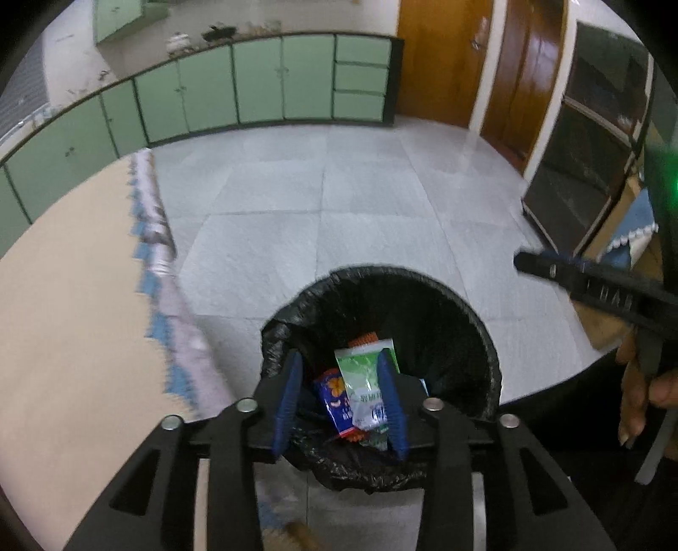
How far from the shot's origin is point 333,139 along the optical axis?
1.495m

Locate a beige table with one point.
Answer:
[63, 318]

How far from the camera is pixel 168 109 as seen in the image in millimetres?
1373

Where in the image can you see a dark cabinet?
[584, 169]

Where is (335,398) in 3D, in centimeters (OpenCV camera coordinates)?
(-0.8, 20.5, 45.2)

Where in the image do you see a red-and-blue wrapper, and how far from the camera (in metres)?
[334,399], 0.451 metres

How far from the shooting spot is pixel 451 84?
170.2cm

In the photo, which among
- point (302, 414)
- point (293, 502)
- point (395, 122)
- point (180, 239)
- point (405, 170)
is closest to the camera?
point (302, 414)

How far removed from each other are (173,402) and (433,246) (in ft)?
3.085

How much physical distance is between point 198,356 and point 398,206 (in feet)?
3.481

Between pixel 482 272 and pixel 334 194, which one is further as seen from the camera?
pixel 334 194

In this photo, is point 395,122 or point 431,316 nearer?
point 431,316

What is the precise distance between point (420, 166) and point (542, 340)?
3.666 feet

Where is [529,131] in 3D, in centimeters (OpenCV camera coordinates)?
(194.4, -160.3, 174.5)

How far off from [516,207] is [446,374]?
125.6cm

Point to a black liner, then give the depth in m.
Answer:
(381, 271), 0.418 m

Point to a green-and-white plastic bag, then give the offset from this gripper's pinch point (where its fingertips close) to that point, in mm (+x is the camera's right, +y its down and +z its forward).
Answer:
(364, 381), offset (43, 132, 311)

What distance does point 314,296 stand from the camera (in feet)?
1.257

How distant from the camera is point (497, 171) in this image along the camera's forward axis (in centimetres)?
145.4

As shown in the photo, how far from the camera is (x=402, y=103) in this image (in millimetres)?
1917

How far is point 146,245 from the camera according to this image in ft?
0.489

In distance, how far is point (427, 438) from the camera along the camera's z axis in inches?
2.65
